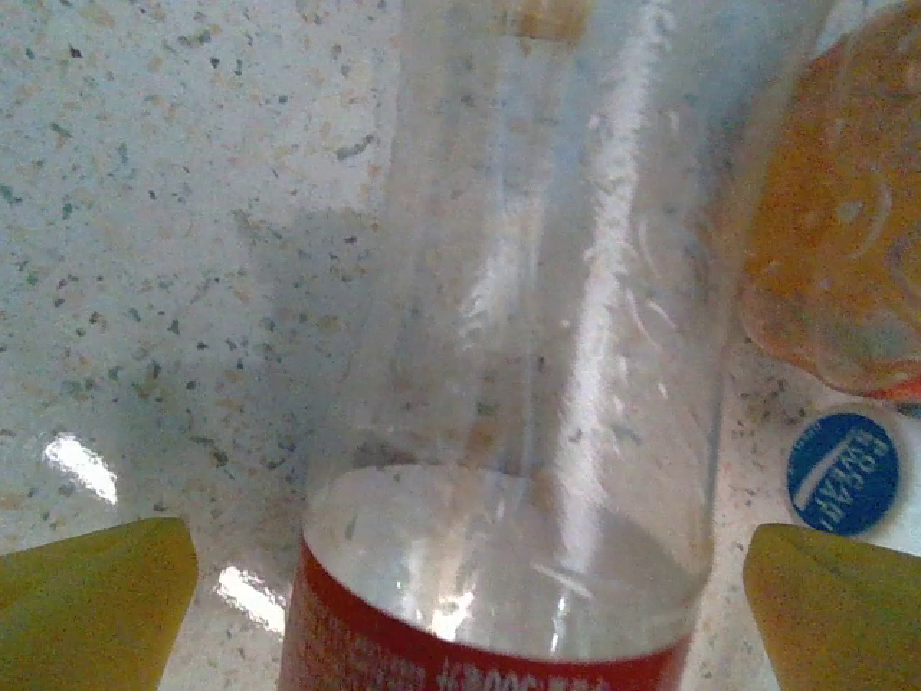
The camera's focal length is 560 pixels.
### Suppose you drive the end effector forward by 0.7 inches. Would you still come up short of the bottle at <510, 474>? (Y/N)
Y

